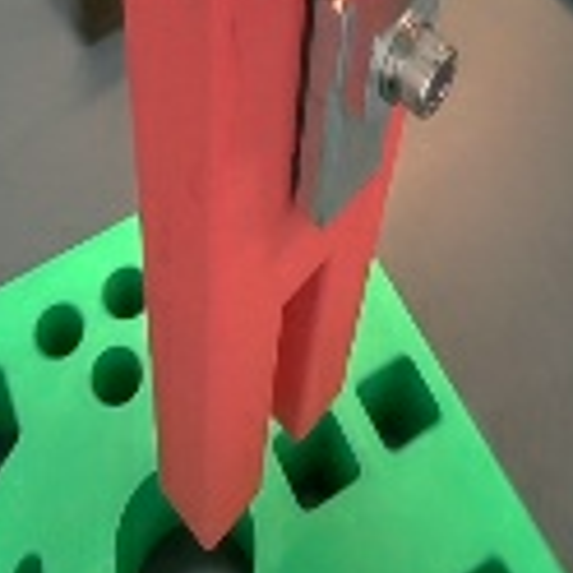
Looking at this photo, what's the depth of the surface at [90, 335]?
Roughly 30.8 cm
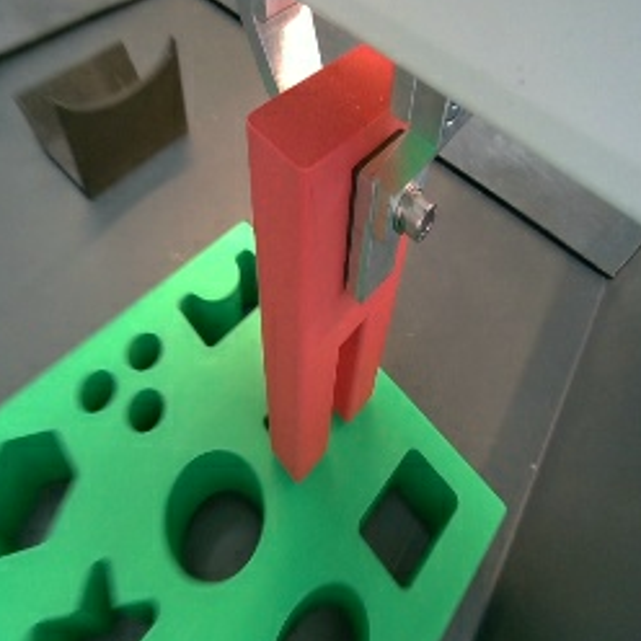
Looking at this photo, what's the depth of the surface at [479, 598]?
Roughly 25.0 cm
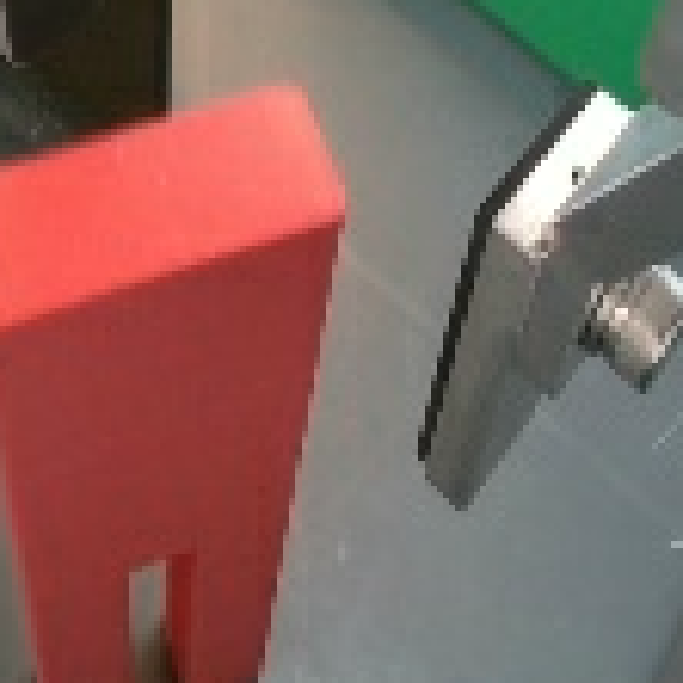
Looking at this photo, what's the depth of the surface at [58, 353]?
Roughly 15.1 cm
